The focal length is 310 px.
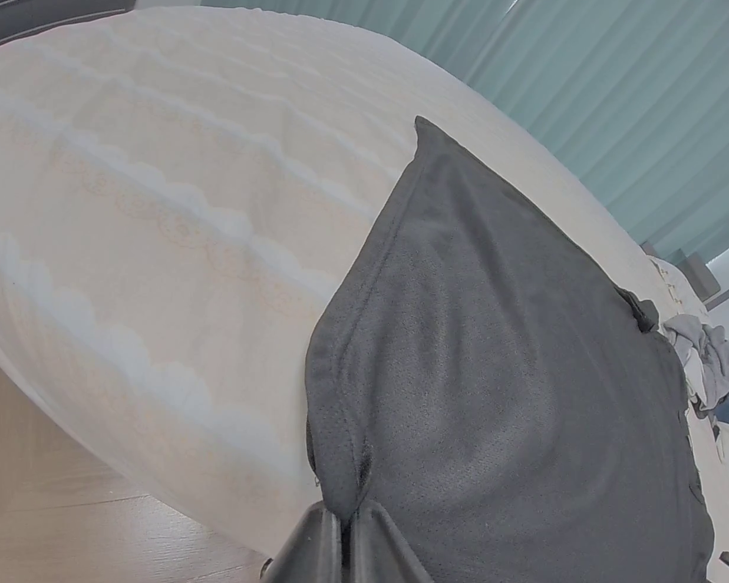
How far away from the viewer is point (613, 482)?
0.164 metres

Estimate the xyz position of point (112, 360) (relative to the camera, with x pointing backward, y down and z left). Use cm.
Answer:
(-9.1, 2.2, 9.4)

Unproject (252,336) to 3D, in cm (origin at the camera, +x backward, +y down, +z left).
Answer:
(-11.7, 1.7, 4.5)

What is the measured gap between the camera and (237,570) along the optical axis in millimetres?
318

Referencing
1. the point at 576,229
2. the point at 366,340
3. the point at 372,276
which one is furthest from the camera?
the point at 576,229

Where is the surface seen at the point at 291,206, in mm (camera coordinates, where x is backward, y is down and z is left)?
(-172, -49, 41)

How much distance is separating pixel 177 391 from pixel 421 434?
0.325ft

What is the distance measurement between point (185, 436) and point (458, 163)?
0.338 metres

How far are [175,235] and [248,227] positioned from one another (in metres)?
0.036

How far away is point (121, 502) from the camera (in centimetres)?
30.4

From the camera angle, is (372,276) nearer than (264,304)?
No

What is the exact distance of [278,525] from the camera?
0.092 metres

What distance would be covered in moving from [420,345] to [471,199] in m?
0.176

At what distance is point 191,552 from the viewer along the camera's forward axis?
306mm

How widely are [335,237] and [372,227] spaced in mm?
31

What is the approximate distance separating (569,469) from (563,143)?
5.585ft

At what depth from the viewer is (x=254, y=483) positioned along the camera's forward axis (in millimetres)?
93

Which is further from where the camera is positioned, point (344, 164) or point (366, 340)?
point (344, 164)

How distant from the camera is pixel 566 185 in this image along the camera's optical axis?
751 millimetres

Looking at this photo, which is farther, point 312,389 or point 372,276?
point 372,276

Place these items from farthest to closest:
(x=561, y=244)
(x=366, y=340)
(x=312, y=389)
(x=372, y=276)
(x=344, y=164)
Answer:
(x=561, y=244) → (x=344, y=164) → (x=372, y=276) → (x=366, y=340) → (x=312, y=389)

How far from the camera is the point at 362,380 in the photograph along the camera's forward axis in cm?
12.2

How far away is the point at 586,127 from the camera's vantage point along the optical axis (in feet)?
4.095
